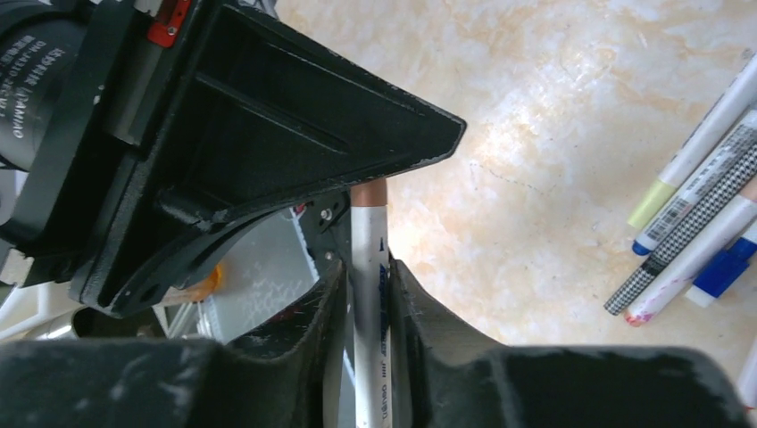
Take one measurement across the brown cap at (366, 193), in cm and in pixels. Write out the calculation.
Real span: about 1.2 cm
Opposite edges: (351, 195), (386, 191)
Span in pixels = sqrt((386 - 351)^2 + (195 - 191)^2) = 35 px
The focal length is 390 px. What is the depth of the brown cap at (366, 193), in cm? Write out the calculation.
Distance from the camera = focal length * real span / span in pixels = 390 * 1.2 / 35 = 13.4 cm
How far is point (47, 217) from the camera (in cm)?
10.4
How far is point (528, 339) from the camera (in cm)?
29.3
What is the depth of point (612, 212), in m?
0.25
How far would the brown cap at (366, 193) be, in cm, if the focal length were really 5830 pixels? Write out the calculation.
Distance from the camera = focal length * real span / span in pixels = 5830 * 1.2 / 35 = 199.9 cm
